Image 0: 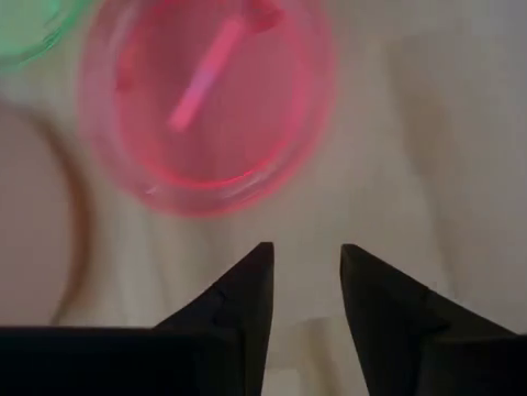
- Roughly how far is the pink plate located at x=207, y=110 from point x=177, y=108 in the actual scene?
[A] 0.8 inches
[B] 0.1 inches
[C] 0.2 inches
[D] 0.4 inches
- [A]
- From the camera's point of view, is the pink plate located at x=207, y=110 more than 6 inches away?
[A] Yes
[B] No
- [A]
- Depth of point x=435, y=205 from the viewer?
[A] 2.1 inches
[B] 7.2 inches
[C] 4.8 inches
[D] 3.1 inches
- [B]
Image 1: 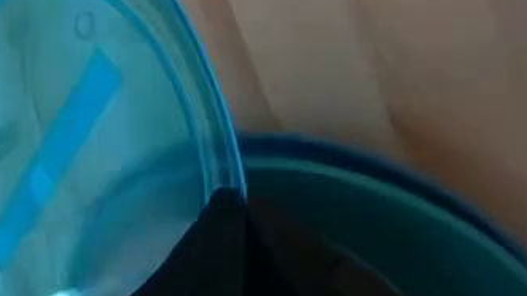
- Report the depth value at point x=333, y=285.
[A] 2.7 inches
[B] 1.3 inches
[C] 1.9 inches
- [A]
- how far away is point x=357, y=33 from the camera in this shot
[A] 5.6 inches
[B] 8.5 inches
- [B]
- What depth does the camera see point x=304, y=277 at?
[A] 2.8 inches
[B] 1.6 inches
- [A]
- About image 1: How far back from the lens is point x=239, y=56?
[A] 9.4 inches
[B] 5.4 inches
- [A]
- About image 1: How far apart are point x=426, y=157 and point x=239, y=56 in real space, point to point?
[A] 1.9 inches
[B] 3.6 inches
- [B]
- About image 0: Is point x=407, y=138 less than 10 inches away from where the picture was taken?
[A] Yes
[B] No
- [A]
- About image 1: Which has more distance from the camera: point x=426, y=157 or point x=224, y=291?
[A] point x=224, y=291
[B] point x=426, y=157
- [B]
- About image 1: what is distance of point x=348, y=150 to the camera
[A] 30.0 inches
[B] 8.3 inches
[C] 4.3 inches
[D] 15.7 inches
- [B]
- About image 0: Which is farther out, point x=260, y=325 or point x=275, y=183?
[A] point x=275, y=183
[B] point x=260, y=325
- [A]
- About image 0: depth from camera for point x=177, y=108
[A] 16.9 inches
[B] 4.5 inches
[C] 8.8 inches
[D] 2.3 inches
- [C]
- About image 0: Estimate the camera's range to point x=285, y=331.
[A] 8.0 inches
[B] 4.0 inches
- [A]
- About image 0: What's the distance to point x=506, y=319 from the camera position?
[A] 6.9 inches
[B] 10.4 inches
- [A]
